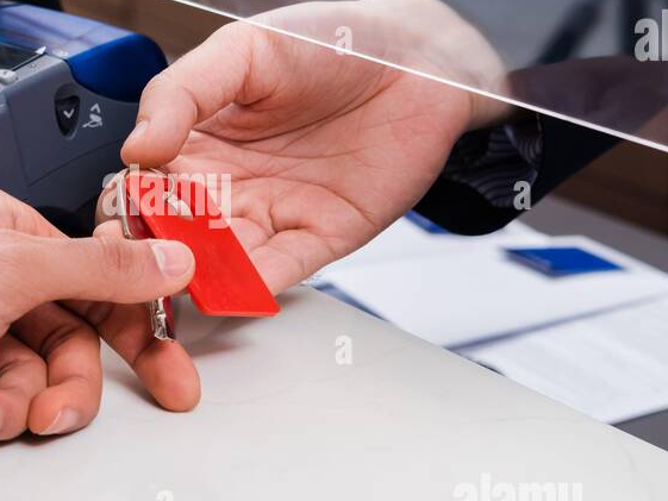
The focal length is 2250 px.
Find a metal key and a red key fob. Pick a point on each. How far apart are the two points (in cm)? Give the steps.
Metal key: pixel (144, 233), depth ≈ 85.1 cm
Red key fob: pixel (203, 239), depth ≈ 85.4 cm
Difference in the image plane ≈ 2.2 cm
Depth difference = 85.4 - 85.1 = 0.3 cm
Total distance = √(difference in the image plane² + depth difference²) = √(2.2² + 0.3²) = 2.2 cm
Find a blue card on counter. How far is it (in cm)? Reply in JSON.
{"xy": [562, 261], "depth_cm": 123.9}
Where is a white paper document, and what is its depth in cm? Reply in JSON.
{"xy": [656, 352], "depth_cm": 108.7}
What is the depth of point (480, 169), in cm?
99.4
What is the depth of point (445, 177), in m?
0.990
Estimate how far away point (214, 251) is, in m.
0.854
